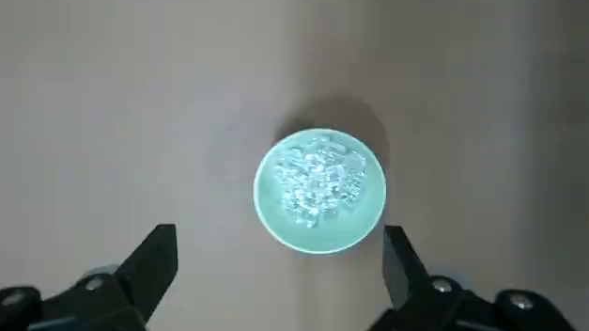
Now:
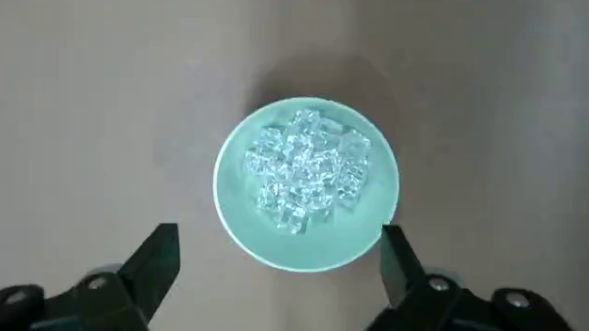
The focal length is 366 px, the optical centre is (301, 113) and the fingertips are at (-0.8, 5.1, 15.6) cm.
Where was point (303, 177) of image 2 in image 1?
[317, 185]
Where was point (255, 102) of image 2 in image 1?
[282, 130]
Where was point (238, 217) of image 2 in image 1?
[270, 213]
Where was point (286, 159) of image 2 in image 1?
[304, 171]
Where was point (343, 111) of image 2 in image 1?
[346, 138]
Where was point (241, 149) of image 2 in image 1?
[272, 164]
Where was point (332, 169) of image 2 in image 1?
[338, 179]
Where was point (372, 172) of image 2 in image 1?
[367, 182]
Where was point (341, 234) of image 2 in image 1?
[344, 227]
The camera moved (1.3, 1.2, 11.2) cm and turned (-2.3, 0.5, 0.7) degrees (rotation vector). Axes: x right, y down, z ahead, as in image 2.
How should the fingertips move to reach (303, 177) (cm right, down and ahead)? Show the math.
In image 1: (317, 185)
Lens distortion: small
With the camera's turn undone = (317, 185) rotated by (2.3, -0.5, -0.7) degrees = (314, 170)
Parallax in x = 314 - 303 = 11 px
Pixels from centre = 314 - 301 = 13 px
Depth = (focal length * move right - pixels from centre * move ahead) / parallax = (366 * 1.3 - 13 * 11.2) / 11 = (475.8 - 145.6) / 11 = 330.2 / 11 = 30.0 cm
Right of the camera = (x - centre x) * depth / focal length = (303 - 301) * 30.0 / 366 = 0.2 cm
Down from the camera = (y - centre y) * depth / focal length = (177 - 113) * 30.0 / 366 = 5.2 cm
From the fingertips = (right, down, depth) - fingertips = (0.2, 5.2, 30.0) - (-0.8, 5.1, 15.6) = (1.0, 0.1, 14.4) cm
Between the fingers? no
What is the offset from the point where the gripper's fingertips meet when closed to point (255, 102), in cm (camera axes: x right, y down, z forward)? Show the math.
In image 1: (282, 130)
Lens distortion: small
With the camera's turn undone = (282, 130) rotated by (2.3, -0.5, -0.7) degrees = (279, 116)
Parallax in x = 279 - 255 = 24 px
Pixels from centre = 279 - 301 = -22 px
Depth = (focal length * move right - pixels from centre * move ahead) / parallax = (366 * 1.3 - (-22) * 11.2) / 24 = (475.8 - (-246.4)) / 24 = 722.2 / 24 = 30.1 cm
Right of the camera = (x - centre x) * depth / focal length = (255 - 301) * 30.1 / 366 = -3.8 cm
Down from the camera = (y - centre y) * depth / focal length = (102 - 113) * 30.1 / 366 = -0.9 cm
From the fingertips = (right, down, depth) - fingertips = (-3.8, -0.9, 30.1) - (-0.8, 5.1, 15.6) = (-3.0, -6.0, 14.5) cm
Between the fingers? no
